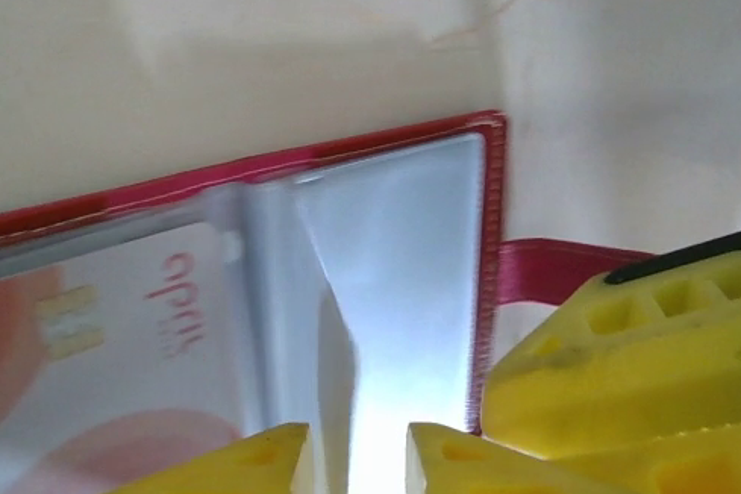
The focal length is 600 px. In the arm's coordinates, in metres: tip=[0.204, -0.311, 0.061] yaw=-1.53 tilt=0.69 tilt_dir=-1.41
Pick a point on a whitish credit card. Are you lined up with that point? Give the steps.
Whitish credit card: at (90, 337)
Going straight down, the gripper lands at: (246, 357)
Gap right in the picture ≈ -0.028 m
Gap up in the picture ≈ 0.015 m
Picture right, in the arm's axes = (cos(yaw), sin(yaw)) = (cos(-1.53), sin(-1.53)) = (0.041, -0.999)
Picture up, in the arm's axes = (-sin(yaw), cos(yaw)) = (0.999, 0.041)
Move = gap right × picture right + gap up × picture up = -0.028 × (0.041, -0.999) + 0.015 × (0.999, 0.041) = (0.014, 0.029) m
Goal = tip + move = (0.204, -0.311) + (0.014, 0.029) = (0.218, -0.282) m
Length of the move = √(0.014² + 0.029²) = 0.032 m
Lined up (within 0.02 m)? 0.032 ≥ 0.02, so no
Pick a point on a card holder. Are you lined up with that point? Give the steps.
Card holder: at (317, 152)
Going straight down, the gripper lands at: (246, 357)
Gap right in the picture ≈ 0.023 m
Gap up in the picture ≈ 0.037 m
Picture right, in the arm's axes = (cos(yaw), sin(yaw)) = (cos(-1.53), sin(-1.53)) = (0.041, -0.999)
Picture up, in the arm's axes = (-sin(yaw), cos(yaw)) = (0.999, 0.041)
Move = gap right × picture right + gap up × picture up = 0.023 × (0.041, -0.999) + 0.037 × (0.999, 0.041) = (0.038, -0.021) m
Goal = tip + move = (0.204, -0.311) + (0.038, -0.021) = (0.242, -0.332) m
Length of the move = √(0.038² + (-0.021)²) = 0.043 m
Lined up (within 0.02 m)? 0.043 ≥ 0.02, so no
